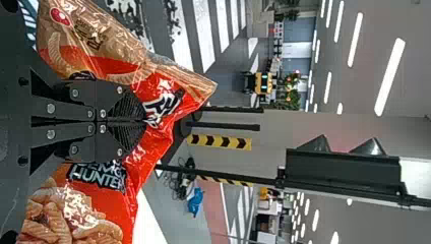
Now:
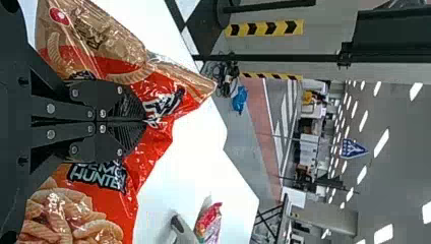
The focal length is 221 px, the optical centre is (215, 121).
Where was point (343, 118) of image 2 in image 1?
[298, 214]
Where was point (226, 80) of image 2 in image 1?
[183, 184]
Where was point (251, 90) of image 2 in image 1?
[207, 191]
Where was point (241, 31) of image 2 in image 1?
[200, 140]
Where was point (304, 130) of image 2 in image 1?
[261, 227]
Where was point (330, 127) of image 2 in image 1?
[288, 222]
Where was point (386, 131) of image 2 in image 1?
[335, 234]
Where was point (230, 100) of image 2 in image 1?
[185, 202]
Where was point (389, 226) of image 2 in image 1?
out of view
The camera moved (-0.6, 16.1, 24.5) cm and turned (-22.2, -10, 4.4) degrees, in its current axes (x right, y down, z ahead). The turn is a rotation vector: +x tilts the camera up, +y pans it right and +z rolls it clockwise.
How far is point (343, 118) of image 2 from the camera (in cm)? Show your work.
Match in image 1: (298, 214)
Lens distortion: small
Corrected for the turn = (298, 214) rotated by (22.2, 10, -4.4) degrees = (341, 119)
Parallax in x = 341 − 343 = -2 px, too small to triangulate
Depth ≈ 1276.3 cm
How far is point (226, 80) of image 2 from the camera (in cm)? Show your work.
Match in image 1: (183, 184)
Lens distortion: small
Corrected for the turn = (183, 184) rotated by (22.2, 10, -4.4) degrees = (224, 97)
Parallax in y = 97 − 80 = 17 px
Pixels from centre = 97 − 121 = -24 px
Depth = (focal length × move down − pixels from centre × move ahead) / parallax = (221 × 16.1 − (-24) × 24.5) / 17 = (3558.1 − (-588)) / 17 = 4146.1 / 17 = 243.9 cm
